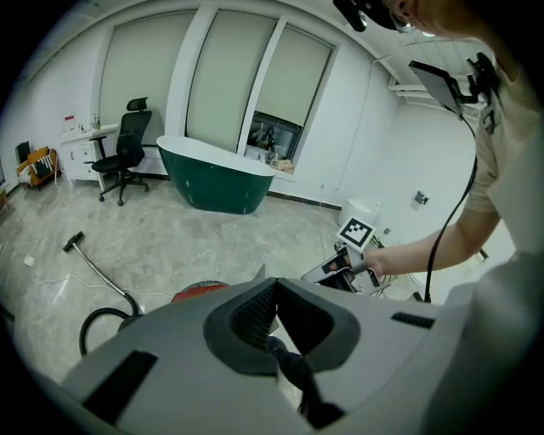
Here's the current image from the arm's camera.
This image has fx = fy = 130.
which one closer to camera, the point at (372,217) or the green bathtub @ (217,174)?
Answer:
green bathtub @ (217,174)
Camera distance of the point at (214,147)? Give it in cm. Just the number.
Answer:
135.3
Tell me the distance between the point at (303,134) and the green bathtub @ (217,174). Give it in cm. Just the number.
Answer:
137.8
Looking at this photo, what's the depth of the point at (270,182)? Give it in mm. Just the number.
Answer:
1345
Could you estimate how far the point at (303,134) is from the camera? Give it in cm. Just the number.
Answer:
164.3
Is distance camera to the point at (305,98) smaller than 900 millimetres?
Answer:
no
